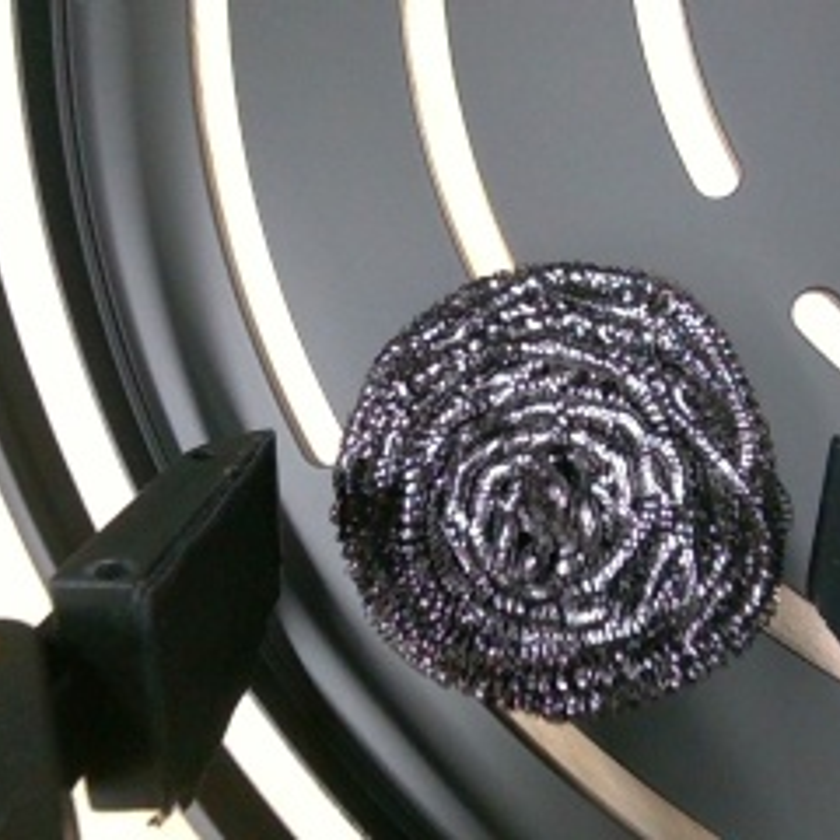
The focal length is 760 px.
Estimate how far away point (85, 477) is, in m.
0.14
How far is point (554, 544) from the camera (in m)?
0.09
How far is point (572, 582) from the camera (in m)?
0.09
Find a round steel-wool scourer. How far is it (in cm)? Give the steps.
Position in the image: (565, 488)
Endpoints: (491, 278), (619, 704)
Size in the image = √((619 − 491)² + (704 − 278)²) = 445 px
True size ≈ 5.5 cm
Distance = focal length × true size ÷ size in the image = 760 × 5.5 ÷ 445 = 9.4 cm
